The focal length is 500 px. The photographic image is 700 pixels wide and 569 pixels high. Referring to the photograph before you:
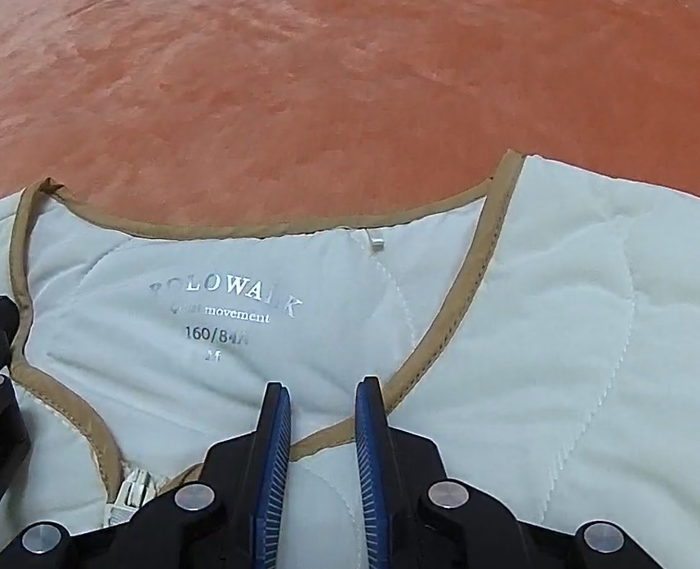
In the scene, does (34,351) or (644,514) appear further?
(34,351)

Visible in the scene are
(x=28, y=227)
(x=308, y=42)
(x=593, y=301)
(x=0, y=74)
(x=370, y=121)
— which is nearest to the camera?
(x=593, y=301)

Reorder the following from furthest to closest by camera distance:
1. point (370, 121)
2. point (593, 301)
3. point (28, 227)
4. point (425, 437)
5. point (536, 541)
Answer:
point (370, 121)
point (28, 227)
point (593, 301)
point (425, 437)
point (536, 541)

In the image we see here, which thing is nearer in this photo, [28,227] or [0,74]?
[28,227]

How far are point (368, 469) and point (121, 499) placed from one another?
52mm

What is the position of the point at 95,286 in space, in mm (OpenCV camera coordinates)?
(-74, 1, 134)

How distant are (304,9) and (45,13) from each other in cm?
29.2

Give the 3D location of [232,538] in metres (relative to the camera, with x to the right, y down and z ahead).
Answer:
(-0.018, 0.039, 0.070)

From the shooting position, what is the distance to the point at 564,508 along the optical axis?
88mm

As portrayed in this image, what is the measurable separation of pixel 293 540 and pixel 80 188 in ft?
0.51

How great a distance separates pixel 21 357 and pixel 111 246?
0.146ft

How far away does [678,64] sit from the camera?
0.697 feet

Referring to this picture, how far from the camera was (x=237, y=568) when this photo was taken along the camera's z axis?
2.52 inches

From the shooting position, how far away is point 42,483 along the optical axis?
0.09m

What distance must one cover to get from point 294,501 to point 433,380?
41 mm

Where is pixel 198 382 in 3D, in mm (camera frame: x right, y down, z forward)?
(-35, 23, 113)

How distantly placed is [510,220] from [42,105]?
247 millimetres

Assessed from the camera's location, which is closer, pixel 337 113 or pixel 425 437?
pixel 425 437

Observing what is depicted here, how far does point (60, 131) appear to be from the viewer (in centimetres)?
20.8

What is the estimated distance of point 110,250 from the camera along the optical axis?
0.14 metres

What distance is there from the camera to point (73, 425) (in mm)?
103

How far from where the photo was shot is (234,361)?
0.383ft

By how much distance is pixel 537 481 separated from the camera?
0.305 feet
